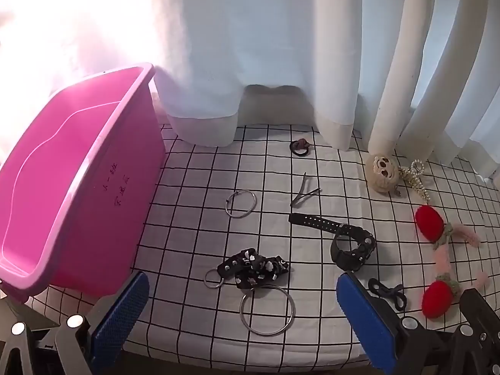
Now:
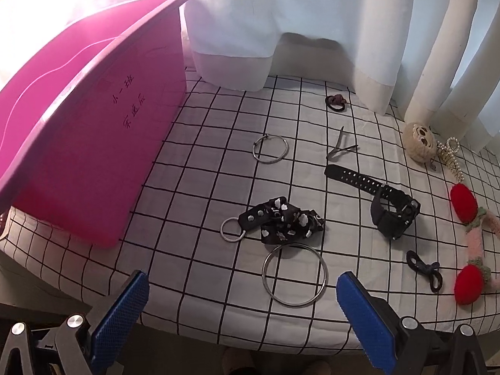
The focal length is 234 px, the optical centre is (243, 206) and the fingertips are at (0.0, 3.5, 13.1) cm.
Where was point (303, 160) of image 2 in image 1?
[270, 210]
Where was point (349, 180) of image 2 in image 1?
[311, 224]
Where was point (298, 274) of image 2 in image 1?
[269, 310]
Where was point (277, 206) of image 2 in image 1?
[246, 257]
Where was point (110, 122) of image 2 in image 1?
[105, 204]
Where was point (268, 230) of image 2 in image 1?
[240, 278]
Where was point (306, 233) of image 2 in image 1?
[273, 276]
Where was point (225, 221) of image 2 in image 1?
[207, 271]
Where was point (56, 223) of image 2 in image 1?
[72, 287]
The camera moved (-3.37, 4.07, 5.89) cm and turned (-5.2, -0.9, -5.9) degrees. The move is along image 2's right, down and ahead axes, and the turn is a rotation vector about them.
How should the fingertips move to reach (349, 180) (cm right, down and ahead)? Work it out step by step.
In image 1: (311, 224)
Lens distortion: too large to triangulate
Estimated depth ≈ 28.8 cm
Right of the camera ≈ 14.0 cm
Down from the camera ≈ -3.5 cm
Offset = (right, down, depth) - fingertips = (14.0, -3.5, 28.8) - (0.0, 3.5, 13.1) = (14.0, -7.0, 15.7) cm
Between the fingers? no
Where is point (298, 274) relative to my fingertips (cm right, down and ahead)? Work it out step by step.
In image 1: (269, 310)
Lens distortion: small
Without the rotation = (269, 310) rotated by (5.2, 0.9, 5.9) degrees = (262, 288)
Shift in x = 262 - 298 = -36 px
Pixels from centre = 262 - 243 = 19 px
Depth = (focal length × move right - pixels from centre × move ahead) / shift = (234 × (-3.37) - 19 × 5.89) / (-36) = (-788.58 - 111.91) / (-36) = -900.49 / (-36) = 25.0 cm
Right of the camera ≈ 6.1 cm
Down from the camera ≈ 7.6 cm
Offset = (right, down, depth) - fingertips = (6.1, 7.6, 25.0) - (0.0, 3.5, 13.1) = (6.1, 4.1, 11.9) cm
Between the fingers? no
